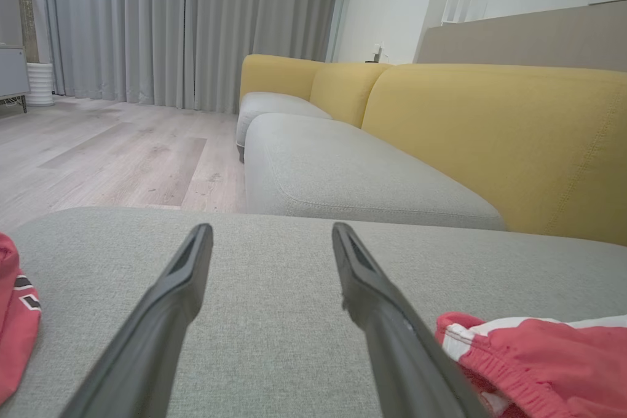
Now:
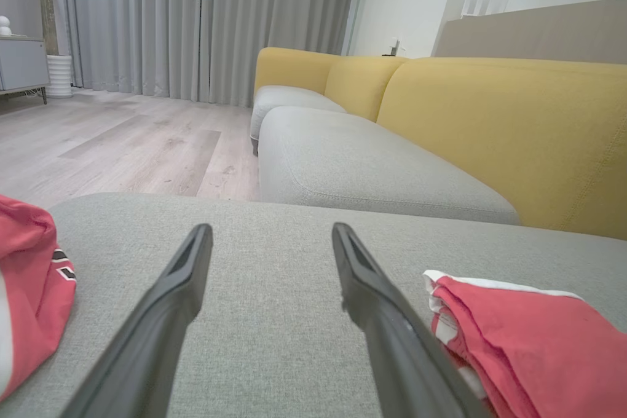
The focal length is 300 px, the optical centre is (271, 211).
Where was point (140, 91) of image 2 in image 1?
[124, 98]
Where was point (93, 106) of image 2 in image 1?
[75, 114]
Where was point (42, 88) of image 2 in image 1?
[22, 97]
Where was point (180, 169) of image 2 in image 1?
[165, 177]
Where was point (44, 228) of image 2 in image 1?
[4, 254]
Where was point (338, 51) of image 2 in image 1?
[322, 58]
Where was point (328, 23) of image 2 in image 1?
[312, 30]
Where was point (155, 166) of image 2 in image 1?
[139, 175]
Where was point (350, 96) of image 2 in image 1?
[335, 102]
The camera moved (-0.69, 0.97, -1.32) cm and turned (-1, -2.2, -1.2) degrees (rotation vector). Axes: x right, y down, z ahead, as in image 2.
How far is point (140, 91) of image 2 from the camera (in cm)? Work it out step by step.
Match in image 1: (124, 98)
Lens distortion: small
Without the rotation = (124, 98) rotated by (1, 2.2, 1.2) degrees = (139, 91)
Parallax in x = 139 - 140 = -1 px, too small to triangulate
Depth by eye ≈ 346.4 cm
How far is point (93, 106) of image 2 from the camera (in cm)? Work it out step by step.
Match in image 1: (75, 114)
Lens distortion: small
Without the rotation = (75, 114) rotated by (1, 2.2, 1.2) degrees = (92, 107)
Parallax in x = 92 - 93 = -1 px, too small to triangulate
Depth by eye ≈ 260.9 cm
